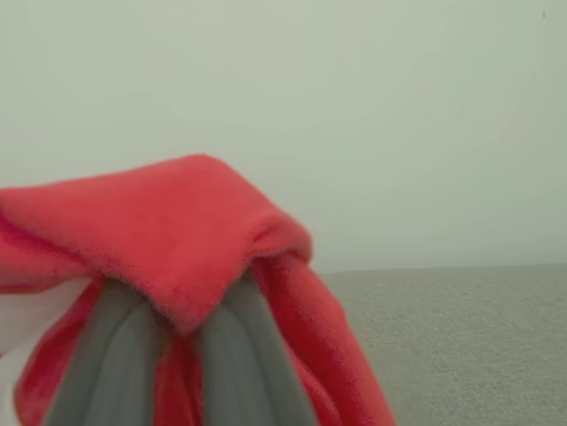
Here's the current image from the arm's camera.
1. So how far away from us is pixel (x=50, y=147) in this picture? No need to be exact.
724 mm
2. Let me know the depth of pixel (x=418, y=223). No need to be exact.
833 mm
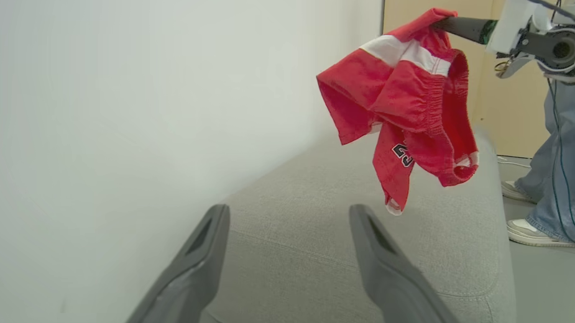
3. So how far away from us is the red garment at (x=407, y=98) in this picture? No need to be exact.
381 mm
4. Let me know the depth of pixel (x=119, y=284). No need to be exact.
691 mm
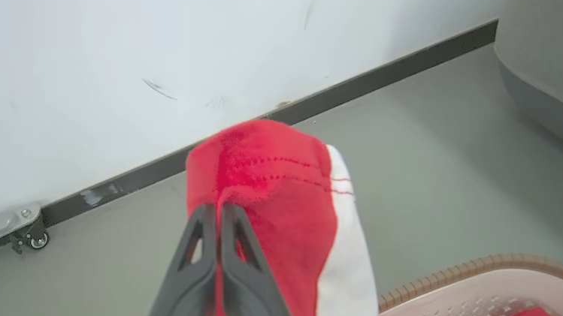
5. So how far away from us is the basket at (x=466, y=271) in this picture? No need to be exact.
315 mm
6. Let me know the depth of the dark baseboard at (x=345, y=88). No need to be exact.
755 mm
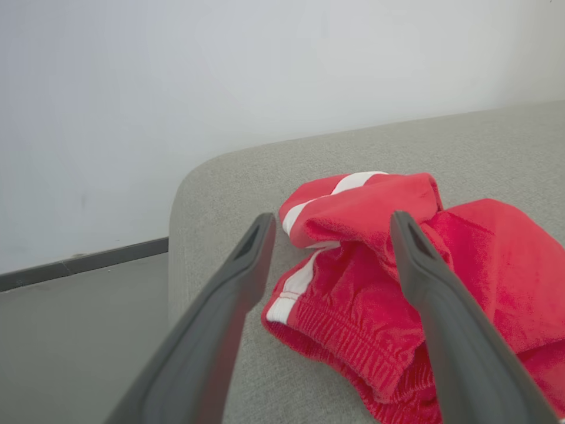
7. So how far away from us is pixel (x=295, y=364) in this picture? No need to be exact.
198 mm
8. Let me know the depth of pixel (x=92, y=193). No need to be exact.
668 mm
